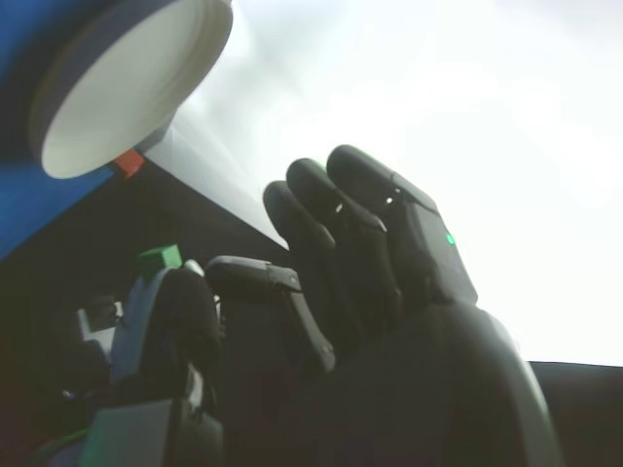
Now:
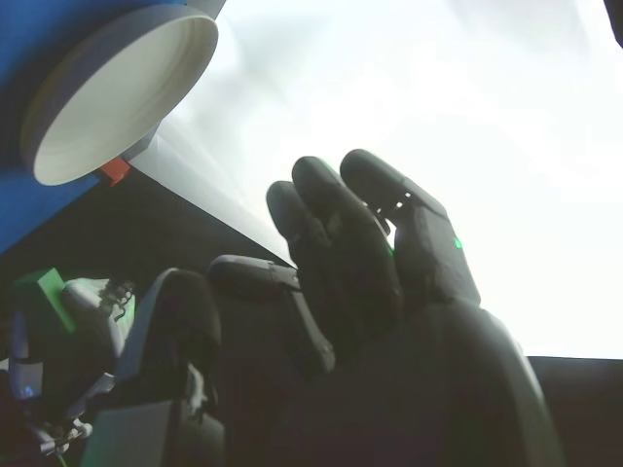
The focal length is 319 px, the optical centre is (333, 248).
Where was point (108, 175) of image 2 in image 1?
[122, 168]
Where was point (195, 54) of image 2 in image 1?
[209, 39]
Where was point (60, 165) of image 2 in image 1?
[71, 157]
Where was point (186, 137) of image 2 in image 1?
[201, 129]
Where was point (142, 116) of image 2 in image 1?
[155, 106]
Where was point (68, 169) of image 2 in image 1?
[79, 161]
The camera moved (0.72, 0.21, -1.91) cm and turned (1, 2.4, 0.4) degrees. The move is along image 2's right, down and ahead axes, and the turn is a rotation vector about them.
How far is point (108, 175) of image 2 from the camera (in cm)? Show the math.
In image 1: (122, 168)
Lens distortion: small
Without the rotation = (122, 168) rotated by (-1, -2.4, -0.4) degrees = (103, 173)
Shift in x = 103 - 108 = -5 px, too small to triangulate
Depth by eye: about 39.5 cm
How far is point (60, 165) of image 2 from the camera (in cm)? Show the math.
In image 1: (71, 157)
Lens distortion: small
Without the rotation = (71, 157) rotated by (-1, -2.4, -0.4) degrees = (49, 162)
Shift in x = 49 - 60 = -11 px
Pixels from centre = 49 - 333 = -284 px
Depth = (focal length * move right - pixels from centre * move ahead) / shift = (319 * 0.72 - (-284) * (-1.91)) / (-11) = (229.68 - 542.44) / (-11) = -312.76 / (-11) = 28.4 cm
